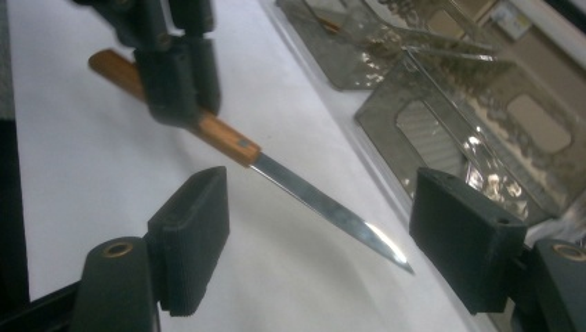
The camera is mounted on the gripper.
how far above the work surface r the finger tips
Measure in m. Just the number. 0.073
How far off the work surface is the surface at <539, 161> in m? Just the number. 0.021
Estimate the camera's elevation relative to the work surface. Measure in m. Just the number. 0.153
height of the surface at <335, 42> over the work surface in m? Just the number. 0.033
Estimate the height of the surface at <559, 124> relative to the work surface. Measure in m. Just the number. 0.064
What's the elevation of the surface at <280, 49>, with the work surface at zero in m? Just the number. 0.000
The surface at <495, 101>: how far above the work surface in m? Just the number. 0.032
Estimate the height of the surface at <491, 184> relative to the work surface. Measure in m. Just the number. 0.062
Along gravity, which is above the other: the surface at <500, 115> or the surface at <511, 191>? surface at <511, 191>
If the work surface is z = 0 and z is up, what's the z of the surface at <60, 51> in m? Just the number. 0.000
